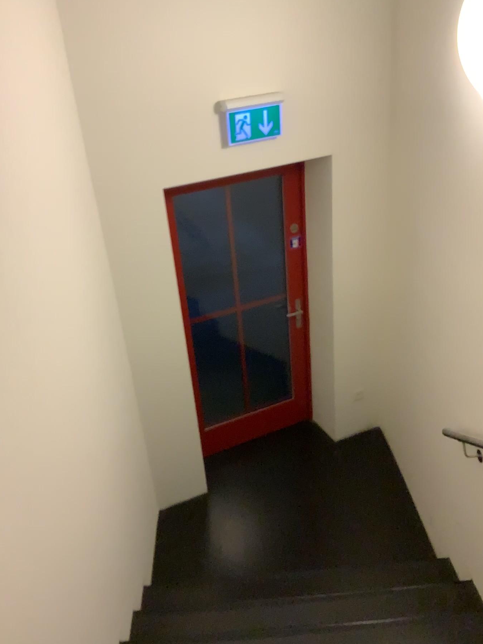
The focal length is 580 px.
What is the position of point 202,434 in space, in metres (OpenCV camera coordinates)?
(-0.28, 0.81, 4.17)

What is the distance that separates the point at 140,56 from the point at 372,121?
1402 mm

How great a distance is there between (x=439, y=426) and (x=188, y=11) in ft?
7.78

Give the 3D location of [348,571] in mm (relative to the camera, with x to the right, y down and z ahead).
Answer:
(570, 1337, 3130)

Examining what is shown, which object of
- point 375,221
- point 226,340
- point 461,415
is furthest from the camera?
point 226,340

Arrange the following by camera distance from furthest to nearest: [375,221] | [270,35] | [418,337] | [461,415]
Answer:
[375,221], [418,337], [270,35], [461,415]

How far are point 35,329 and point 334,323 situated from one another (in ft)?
8.21

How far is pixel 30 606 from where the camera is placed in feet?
5.27

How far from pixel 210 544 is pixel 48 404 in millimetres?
2052

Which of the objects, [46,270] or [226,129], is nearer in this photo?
[46,270]

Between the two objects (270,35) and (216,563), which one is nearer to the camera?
(270,35)

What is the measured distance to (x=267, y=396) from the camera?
15.2 ft

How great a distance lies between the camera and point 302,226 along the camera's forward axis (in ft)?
12.0

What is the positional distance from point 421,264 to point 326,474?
172cm

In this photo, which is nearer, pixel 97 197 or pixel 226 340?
pixel 97 197

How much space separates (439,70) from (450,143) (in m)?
0.35

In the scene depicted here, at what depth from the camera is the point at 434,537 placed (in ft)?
10.8

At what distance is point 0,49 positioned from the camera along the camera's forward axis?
1.70 m

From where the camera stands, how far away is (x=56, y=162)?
2.24m

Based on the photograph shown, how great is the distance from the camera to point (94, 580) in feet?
7.33

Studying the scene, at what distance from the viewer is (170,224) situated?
3.10 metres

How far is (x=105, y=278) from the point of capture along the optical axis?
9.67 ft

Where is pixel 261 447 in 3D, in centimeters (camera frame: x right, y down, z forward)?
(15, 94, 435)
